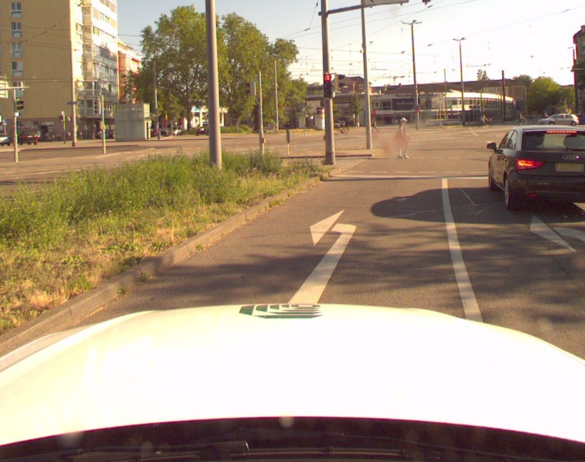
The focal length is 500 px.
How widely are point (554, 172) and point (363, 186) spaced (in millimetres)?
4432

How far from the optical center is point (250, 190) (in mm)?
9546

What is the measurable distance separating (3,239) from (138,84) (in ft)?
224

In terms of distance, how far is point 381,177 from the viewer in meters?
13.3

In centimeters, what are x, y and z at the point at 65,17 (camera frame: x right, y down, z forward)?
(-3113, -2818, 6198)

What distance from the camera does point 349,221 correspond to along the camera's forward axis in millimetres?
7543

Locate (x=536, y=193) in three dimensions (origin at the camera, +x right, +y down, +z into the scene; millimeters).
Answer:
(3813, -607, 8010)

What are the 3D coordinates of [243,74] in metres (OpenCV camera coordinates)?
(-7.95, -24.37, 75.52)

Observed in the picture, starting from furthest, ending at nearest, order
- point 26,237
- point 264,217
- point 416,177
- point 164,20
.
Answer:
1. point 164,20
2. point 416,177
3. point 264,217
4. point 26,237

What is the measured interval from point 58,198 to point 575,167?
25.2 feet

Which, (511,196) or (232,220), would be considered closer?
(232,220)

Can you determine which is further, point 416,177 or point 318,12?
point 318,12

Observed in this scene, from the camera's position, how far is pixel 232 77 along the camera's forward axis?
7347 cm

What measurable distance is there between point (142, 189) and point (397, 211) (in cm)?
421

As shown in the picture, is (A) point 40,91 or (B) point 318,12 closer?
(B) point 318,12

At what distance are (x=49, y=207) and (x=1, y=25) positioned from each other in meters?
71.3

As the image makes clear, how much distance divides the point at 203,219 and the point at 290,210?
1.85 meters

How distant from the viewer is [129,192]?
797cm

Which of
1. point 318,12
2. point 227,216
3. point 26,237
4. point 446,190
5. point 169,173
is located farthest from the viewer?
point 318,12

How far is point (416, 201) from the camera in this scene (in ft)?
30.9

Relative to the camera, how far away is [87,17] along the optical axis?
2613 inches

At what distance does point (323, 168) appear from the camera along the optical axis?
14.2 m

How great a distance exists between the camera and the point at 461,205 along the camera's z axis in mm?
8941
